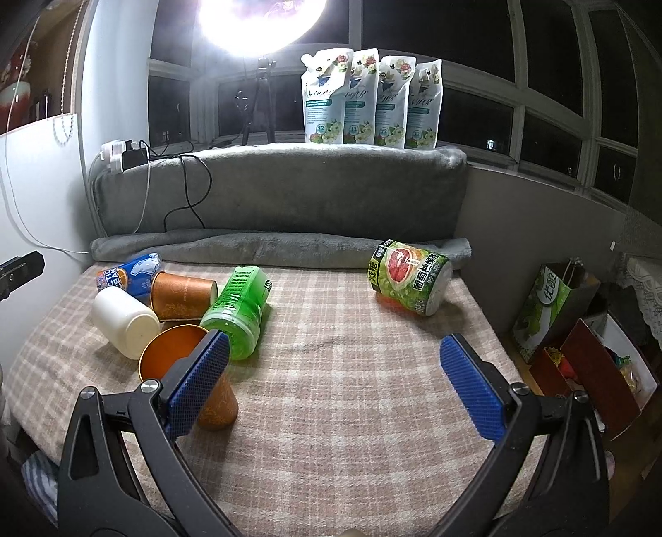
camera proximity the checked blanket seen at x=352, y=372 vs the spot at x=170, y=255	checked blanket seen at x=352, y=372
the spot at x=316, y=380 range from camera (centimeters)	24
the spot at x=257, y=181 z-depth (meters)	0.41
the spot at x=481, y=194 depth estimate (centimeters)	41
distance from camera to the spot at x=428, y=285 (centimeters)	29
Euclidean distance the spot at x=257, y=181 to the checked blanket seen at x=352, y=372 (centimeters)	34
